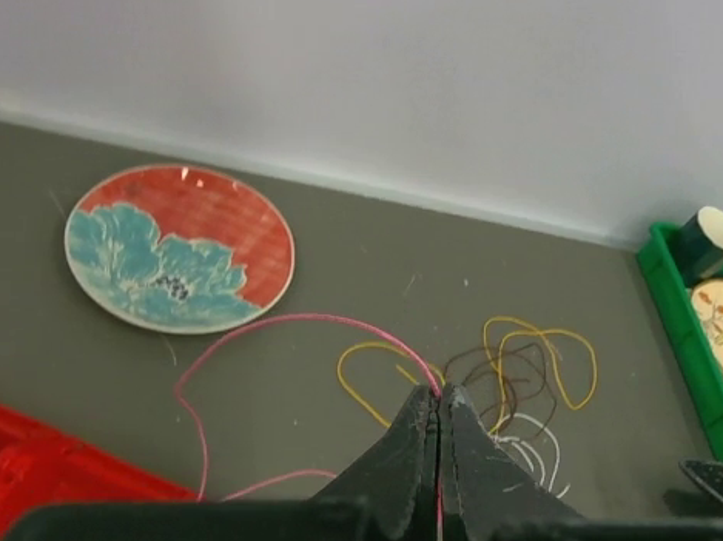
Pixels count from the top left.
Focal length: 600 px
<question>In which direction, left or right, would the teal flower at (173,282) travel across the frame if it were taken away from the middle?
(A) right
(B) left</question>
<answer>B</answer>
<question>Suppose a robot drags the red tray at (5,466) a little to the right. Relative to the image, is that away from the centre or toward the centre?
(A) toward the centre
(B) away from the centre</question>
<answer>A</answer>
